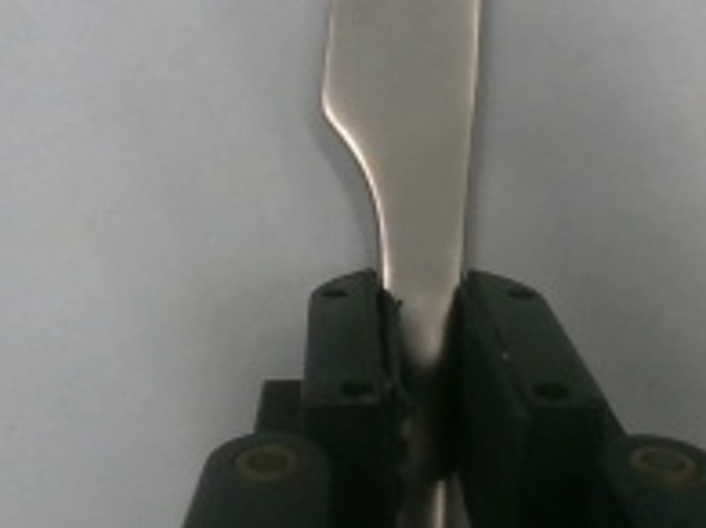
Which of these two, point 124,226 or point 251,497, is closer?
point 251,497

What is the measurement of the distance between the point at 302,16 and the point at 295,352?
1.82 inches

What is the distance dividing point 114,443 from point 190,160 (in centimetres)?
4.0

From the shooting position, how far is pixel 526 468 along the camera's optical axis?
72 millimetres

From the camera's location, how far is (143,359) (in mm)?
105

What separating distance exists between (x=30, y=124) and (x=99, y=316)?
0.028 metres

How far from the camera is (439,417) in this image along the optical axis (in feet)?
0.295

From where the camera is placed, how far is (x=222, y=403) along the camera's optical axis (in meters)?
0.104

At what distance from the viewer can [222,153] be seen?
10.9cm

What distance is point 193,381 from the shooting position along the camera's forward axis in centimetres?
10.5

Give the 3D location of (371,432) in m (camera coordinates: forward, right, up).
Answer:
(0.074, 0.002, -0.016)

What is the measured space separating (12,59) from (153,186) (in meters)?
0.026

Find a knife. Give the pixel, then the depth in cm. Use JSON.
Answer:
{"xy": [410, 84], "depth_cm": 9.3}

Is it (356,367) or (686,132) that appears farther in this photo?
(686,132)

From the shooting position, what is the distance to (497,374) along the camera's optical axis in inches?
3.09

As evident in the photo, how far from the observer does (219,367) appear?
0.105 meters

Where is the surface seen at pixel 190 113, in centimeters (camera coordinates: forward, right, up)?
(11.0, -2.3, 2.1)
